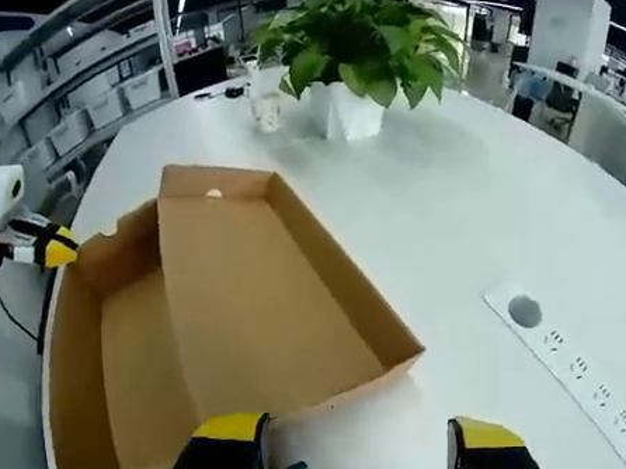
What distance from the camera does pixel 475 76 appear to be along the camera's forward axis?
409.8cm

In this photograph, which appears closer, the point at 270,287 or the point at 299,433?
the point at 299,433

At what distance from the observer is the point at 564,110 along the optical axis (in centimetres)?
265.0

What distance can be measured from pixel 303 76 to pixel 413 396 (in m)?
0.416

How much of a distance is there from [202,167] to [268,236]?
12.3 centimetres

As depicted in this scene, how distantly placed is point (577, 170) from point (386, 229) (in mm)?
523

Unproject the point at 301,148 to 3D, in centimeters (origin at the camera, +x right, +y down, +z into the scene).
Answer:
(-2.6, -16.8, 55.9)

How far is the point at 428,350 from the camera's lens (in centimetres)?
23.4

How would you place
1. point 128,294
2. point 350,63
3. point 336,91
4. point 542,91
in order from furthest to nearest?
point 542,91 > point 336,91 > point 350,63 > point 128,294

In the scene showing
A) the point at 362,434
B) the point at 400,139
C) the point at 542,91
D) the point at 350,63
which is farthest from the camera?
the point at 542,91

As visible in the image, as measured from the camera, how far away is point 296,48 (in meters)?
0.446

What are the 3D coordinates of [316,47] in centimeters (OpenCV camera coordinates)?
(-0.7, -29.7, 40.2)

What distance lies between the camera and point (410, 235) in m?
0.346

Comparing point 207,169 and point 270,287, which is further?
point 207,169

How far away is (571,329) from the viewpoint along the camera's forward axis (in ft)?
0.701

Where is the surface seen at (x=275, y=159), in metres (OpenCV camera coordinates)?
(-0.071, -0.140, 0.538)

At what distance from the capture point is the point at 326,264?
0.967ft

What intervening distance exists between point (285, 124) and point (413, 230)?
45.6 centimetres

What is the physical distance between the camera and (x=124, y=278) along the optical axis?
1.128ft

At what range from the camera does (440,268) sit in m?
0.301

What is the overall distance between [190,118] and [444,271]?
936 mm

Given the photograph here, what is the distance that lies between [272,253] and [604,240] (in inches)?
19.41

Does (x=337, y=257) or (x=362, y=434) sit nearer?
(x=362, y=434)
